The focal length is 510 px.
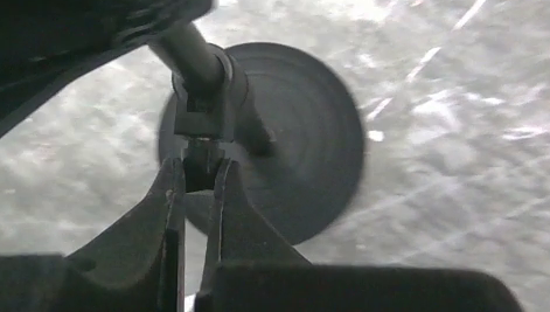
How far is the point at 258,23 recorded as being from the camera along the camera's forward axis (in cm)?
29.8

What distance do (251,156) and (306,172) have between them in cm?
3.1

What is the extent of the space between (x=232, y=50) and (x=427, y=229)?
5.72 inches

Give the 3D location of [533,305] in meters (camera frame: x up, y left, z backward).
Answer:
(-0.074, -0.128, -0.273)

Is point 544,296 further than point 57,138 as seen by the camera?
No

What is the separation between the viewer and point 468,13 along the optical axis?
290mm

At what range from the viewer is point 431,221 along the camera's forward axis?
280 mm

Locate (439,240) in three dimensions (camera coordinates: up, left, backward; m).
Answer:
(-0.043, -0.085, -0.279)

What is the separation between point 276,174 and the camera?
278mm

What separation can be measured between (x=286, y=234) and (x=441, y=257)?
81mm

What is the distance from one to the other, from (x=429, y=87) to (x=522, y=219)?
0.082 meters

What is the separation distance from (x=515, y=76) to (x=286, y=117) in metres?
0.126

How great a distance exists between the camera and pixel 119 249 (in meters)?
0.081

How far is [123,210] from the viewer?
0.292 m

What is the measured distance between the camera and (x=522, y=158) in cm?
28.1

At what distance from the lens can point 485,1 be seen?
290 mm

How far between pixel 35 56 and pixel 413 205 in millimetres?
235

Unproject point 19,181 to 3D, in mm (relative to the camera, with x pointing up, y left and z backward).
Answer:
(-16, 157, -298)

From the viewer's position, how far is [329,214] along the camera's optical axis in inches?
10.94
